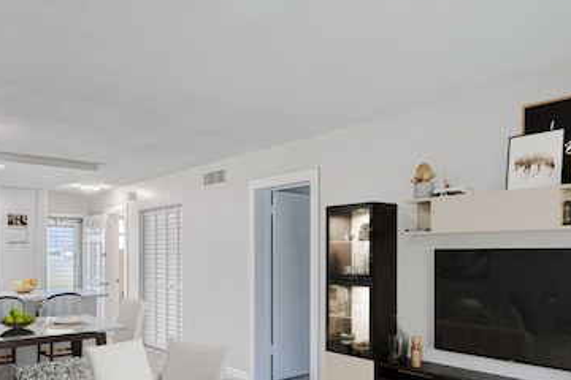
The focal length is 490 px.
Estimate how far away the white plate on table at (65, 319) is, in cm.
467.6
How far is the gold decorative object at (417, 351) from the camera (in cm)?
359.2
